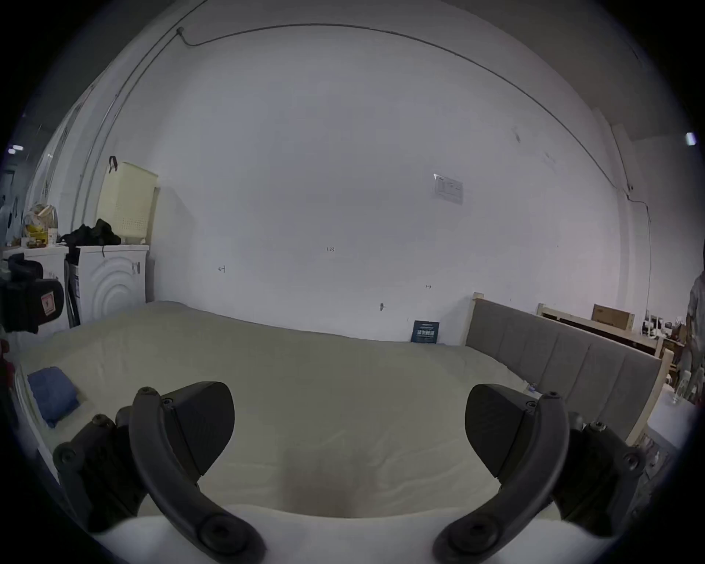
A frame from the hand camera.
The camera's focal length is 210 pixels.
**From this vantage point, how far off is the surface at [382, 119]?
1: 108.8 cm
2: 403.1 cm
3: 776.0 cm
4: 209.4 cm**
1

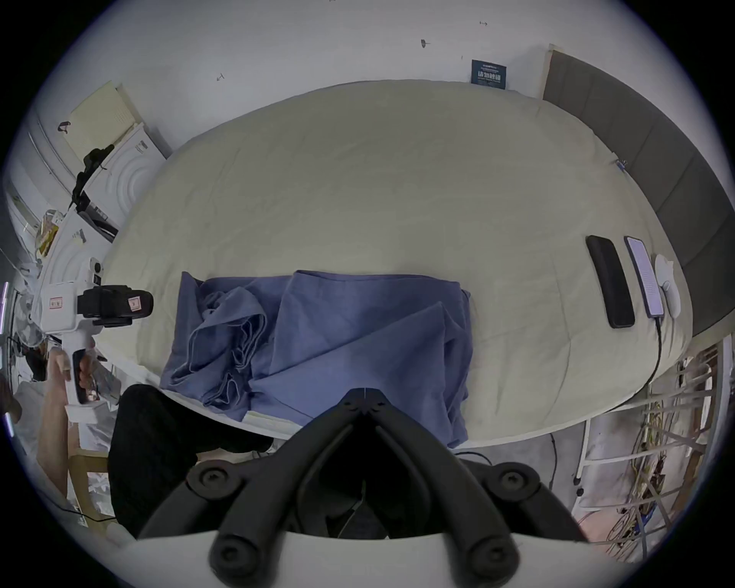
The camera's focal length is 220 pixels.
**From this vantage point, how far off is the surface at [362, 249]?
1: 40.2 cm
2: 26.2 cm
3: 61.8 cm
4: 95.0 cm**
2

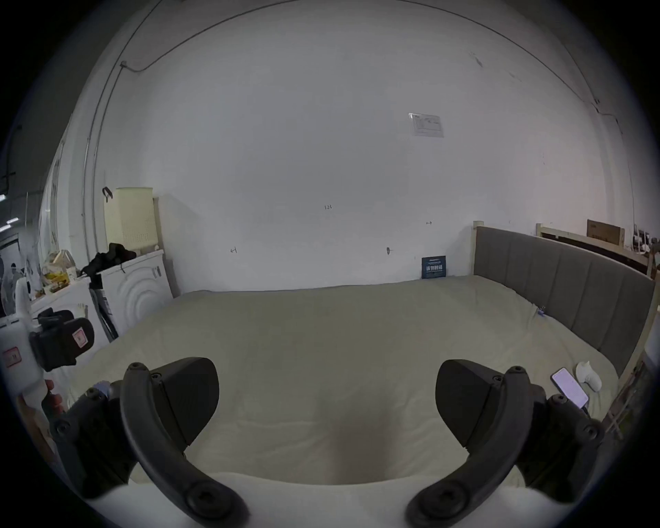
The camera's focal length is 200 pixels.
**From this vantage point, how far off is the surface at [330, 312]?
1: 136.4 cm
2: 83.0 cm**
2

